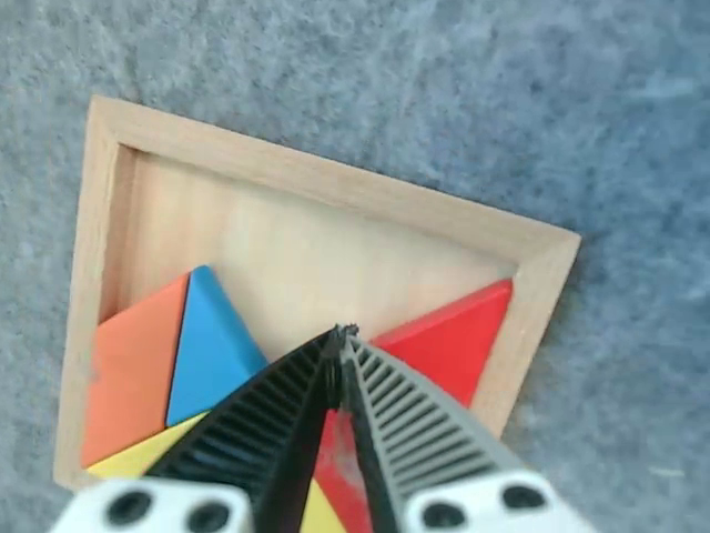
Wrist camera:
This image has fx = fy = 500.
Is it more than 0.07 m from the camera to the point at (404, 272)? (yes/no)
yes
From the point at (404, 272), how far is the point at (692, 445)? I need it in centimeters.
7.8
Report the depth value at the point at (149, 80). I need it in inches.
4.6
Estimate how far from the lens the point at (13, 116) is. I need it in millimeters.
123
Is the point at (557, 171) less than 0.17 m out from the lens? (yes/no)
yes
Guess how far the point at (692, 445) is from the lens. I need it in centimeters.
11.6
